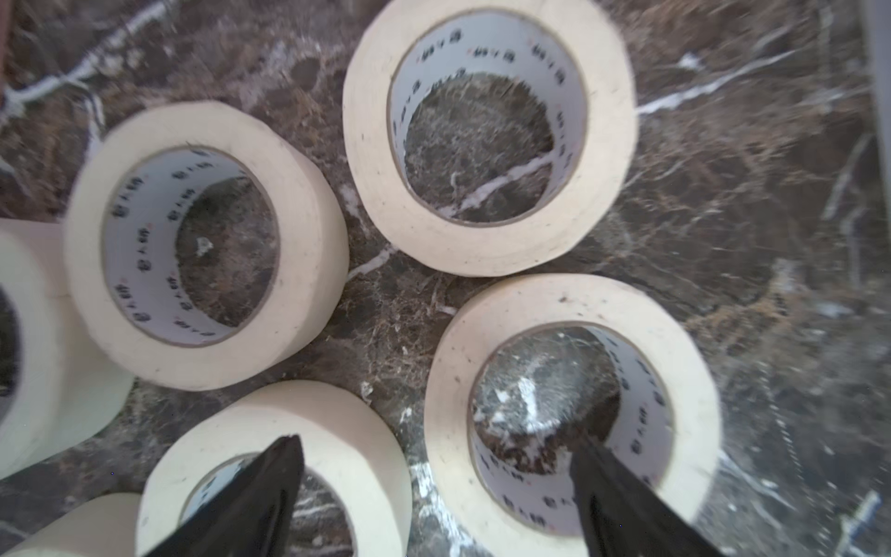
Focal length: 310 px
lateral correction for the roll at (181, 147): left
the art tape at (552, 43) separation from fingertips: 5.8 in
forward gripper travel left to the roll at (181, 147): 3.0 in
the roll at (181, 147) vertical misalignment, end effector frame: up: 2.9 in
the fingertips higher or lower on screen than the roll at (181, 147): lower
